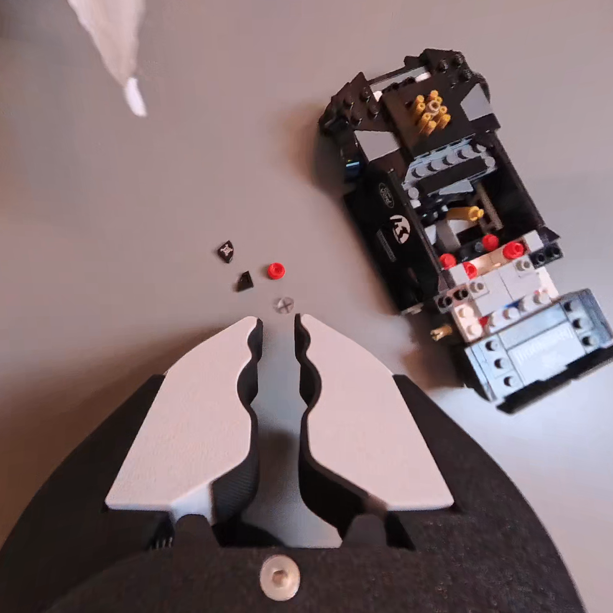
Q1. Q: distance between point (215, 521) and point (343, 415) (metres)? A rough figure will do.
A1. approx 0.04 m

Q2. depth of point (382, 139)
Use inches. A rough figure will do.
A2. About 6 in.

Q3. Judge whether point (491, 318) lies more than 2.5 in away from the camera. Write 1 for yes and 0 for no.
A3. 1

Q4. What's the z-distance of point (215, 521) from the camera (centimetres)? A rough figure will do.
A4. The depth is 7 cm.

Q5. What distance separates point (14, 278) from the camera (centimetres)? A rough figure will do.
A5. It's roughly 14 cm from the lens.

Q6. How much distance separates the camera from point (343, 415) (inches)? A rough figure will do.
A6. Roughly 3 in from the viewpoint.

